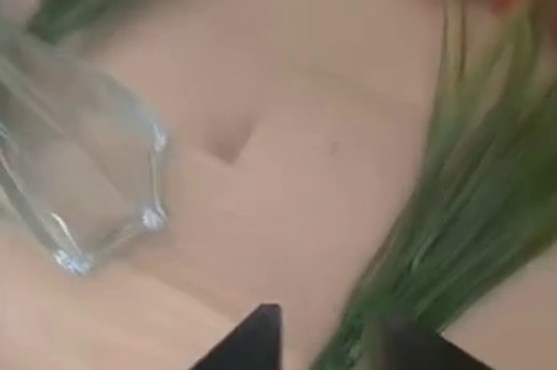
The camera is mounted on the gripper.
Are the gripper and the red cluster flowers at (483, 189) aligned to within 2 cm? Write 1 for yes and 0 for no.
0

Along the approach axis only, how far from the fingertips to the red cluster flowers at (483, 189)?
Approx. 7.3 cm

